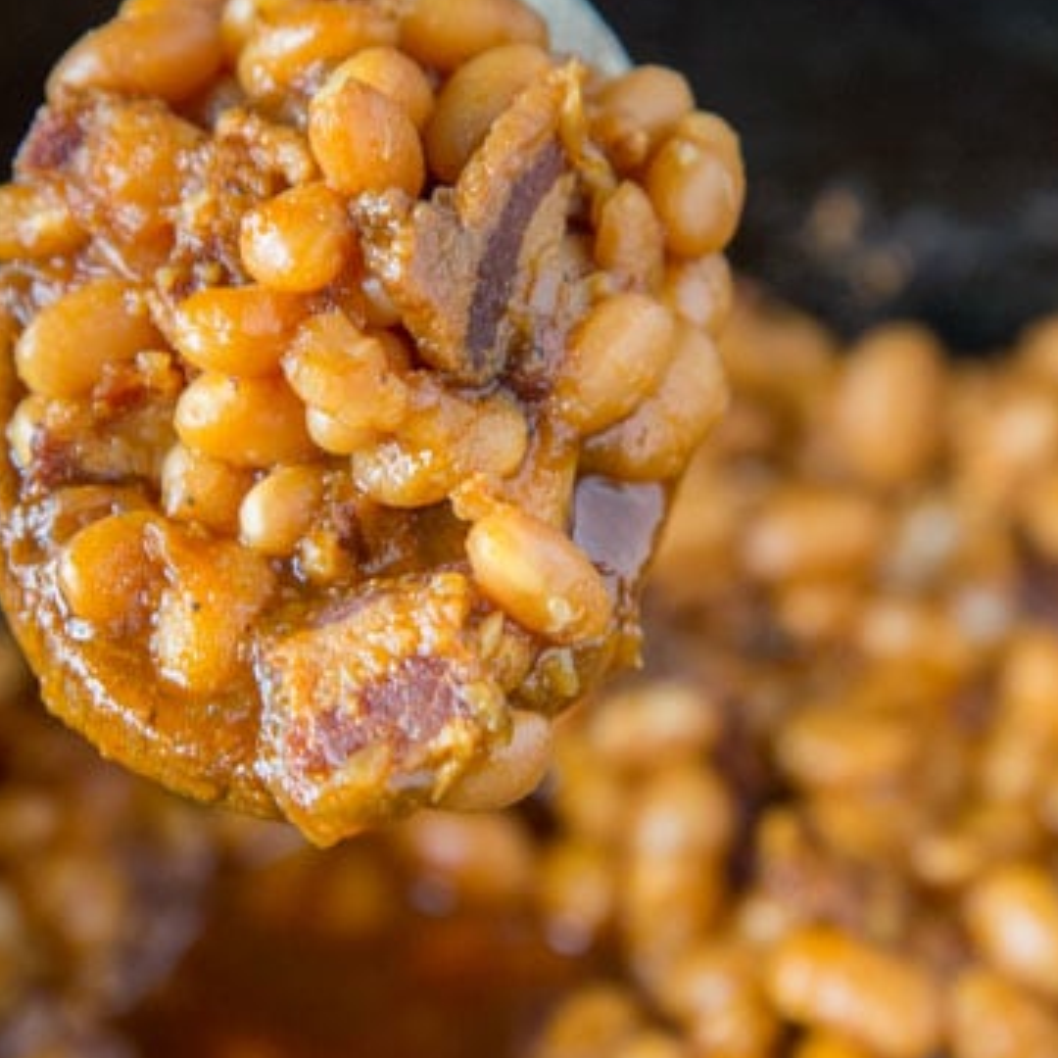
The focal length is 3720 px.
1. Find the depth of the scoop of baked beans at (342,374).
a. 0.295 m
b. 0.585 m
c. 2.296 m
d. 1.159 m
a
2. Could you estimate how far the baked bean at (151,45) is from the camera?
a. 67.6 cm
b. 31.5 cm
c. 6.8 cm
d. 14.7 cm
b
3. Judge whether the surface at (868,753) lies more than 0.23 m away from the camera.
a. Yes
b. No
a
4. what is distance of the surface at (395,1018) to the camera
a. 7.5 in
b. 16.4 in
b
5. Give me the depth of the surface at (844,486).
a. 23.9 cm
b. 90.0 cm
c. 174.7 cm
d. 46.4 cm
d
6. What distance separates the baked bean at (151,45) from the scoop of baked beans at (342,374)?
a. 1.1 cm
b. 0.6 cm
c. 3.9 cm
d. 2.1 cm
c
